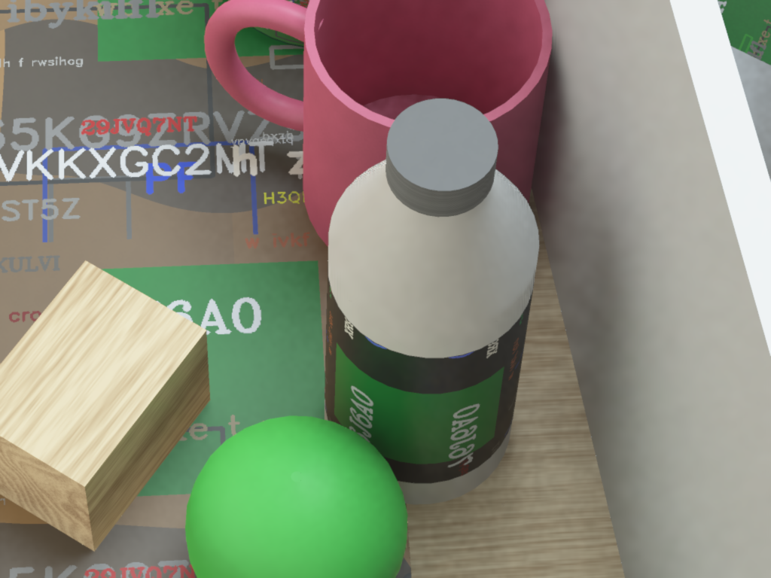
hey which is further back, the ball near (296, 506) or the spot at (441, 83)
spot at (441, 83)
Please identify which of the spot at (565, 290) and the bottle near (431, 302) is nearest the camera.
bottle near (431, 302)
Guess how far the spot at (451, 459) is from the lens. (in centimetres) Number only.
80.6
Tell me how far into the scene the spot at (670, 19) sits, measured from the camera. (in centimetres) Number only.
66.2
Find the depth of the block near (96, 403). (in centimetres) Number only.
79.4
